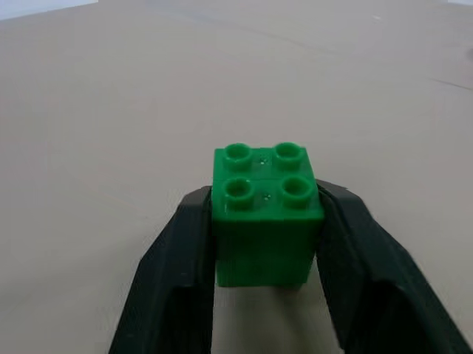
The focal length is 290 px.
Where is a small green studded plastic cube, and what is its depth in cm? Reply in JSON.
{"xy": [266, 214], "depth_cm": 7.6}
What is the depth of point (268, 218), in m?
0.076
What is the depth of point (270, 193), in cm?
8.2
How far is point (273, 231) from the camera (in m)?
0.079
